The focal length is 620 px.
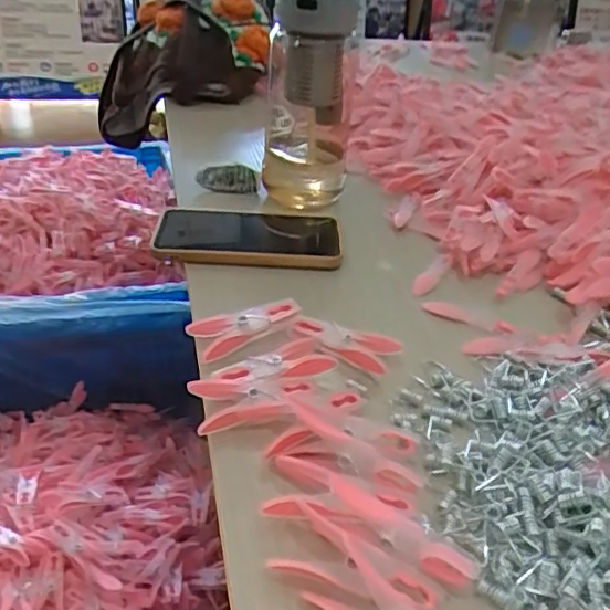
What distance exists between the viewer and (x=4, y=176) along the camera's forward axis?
1.297 m

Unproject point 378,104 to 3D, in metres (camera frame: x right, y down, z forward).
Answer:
(0.092, -0.250, 0.773)

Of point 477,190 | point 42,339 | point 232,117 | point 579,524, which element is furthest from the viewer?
point 42,339

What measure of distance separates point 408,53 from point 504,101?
0.379 m

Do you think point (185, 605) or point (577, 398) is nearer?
point (577, 398)

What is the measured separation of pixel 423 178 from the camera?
630 mm

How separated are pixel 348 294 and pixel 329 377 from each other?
135 mm

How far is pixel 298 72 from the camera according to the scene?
546 mm

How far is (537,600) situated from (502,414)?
115 mm

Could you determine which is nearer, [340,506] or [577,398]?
[340,506]

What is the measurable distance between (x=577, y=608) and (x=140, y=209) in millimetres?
1086

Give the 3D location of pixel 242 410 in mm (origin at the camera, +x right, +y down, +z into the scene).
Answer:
(-36, 61, 360)

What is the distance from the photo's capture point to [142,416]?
104.7cm

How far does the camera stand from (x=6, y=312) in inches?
36.97

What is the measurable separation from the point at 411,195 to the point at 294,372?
286 millimetres

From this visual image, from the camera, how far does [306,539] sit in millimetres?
309

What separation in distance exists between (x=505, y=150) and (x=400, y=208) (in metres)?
0.138

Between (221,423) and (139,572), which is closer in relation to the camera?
(221,423)

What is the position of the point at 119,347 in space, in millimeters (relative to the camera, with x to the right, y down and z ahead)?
(-296, 68, 990)

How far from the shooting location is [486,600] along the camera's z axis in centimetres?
29.0

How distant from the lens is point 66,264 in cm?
108.7

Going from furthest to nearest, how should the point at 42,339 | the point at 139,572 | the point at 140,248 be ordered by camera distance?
1. the point at 140,248
2. the point at 42,339
3. the point at 139,572

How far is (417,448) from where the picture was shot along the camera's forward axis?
1.154 feet
